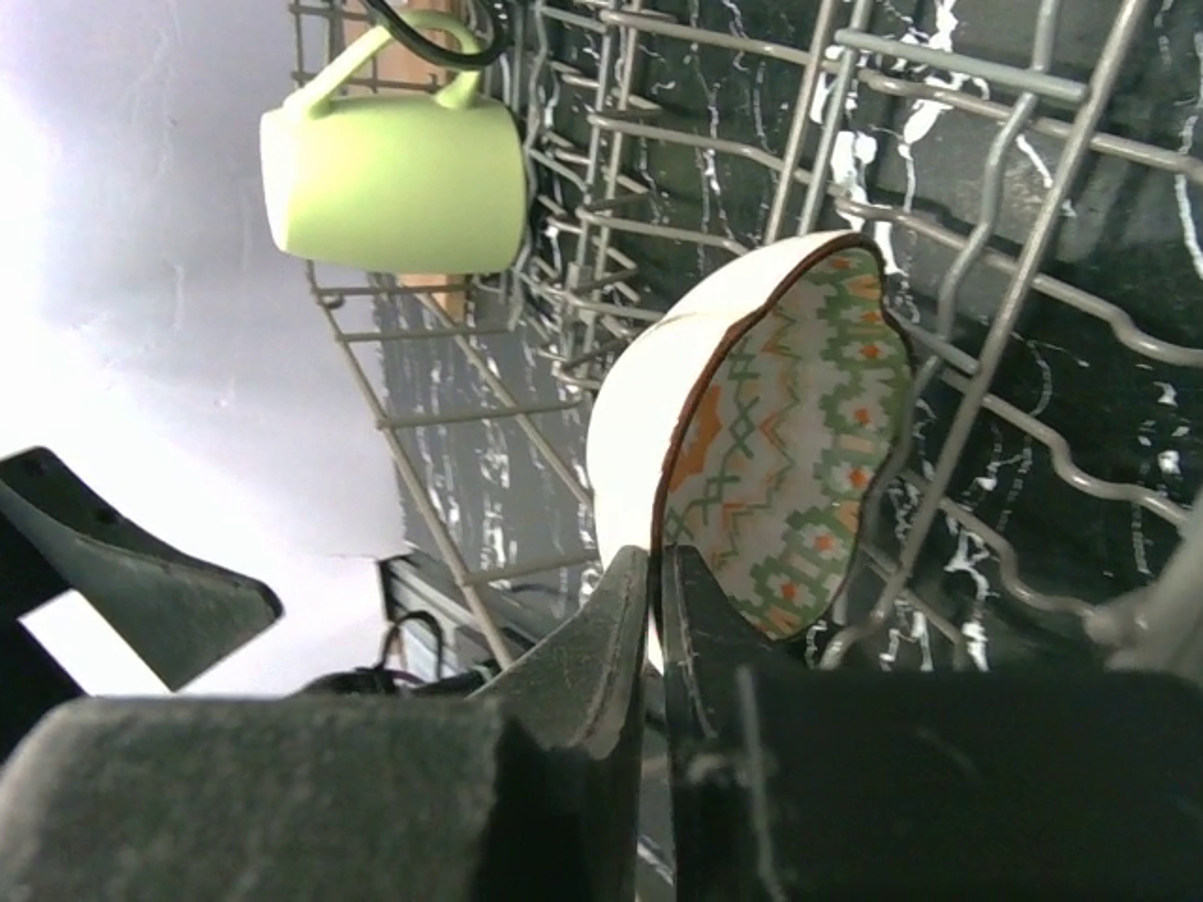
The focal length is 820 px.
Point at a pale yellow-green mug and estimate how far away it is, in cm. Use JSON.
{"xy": [393, 168], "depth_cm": 34.3}
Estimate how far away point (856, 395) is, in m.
0.191
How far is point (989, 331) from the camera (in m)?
0.195
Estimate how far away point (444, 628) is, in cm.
65.7
